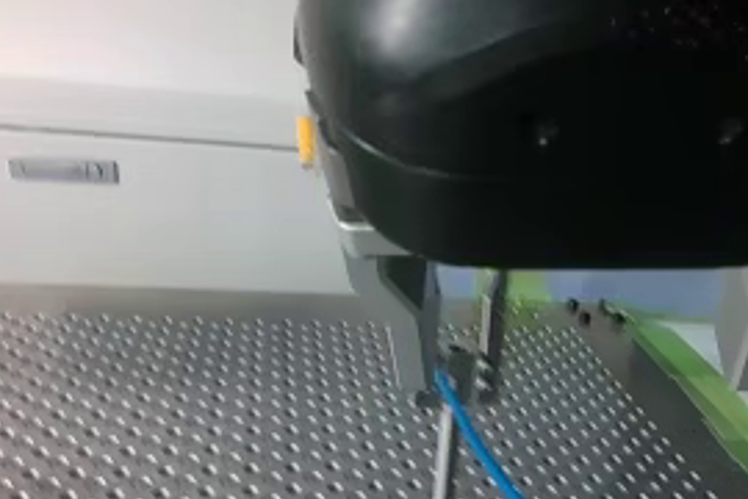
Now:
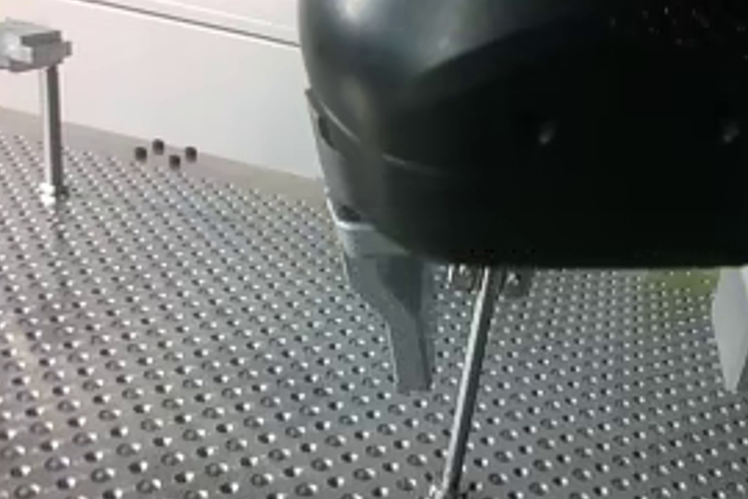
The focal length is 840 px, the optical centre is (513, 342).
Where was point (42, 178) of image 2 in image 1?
out of view
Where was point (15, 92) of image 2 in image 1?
out of view
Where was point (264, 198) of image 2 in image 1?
[24, 321]
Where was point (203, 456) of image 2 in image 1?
out of view
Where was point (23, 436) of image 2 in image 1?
out of view
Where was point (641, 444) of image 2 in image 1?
out of view
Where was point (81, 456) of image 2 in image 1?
out of view
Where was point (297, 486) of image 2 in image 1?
out of view
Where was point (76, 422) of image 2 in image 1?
out of view
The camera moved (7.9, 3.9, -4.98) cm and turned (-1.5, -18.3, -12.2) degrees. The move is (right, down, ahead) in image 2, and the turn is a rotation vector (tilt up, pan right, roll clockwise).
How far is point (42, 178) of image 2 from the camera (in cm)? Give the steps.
In image 1: out of view, so can't triangulate
Depth ≈ 62.4 cm
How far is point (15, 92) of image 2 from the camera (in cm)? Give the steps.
In image 1: out of view, so can't triangulate
Depth ≈ 121.9 cm
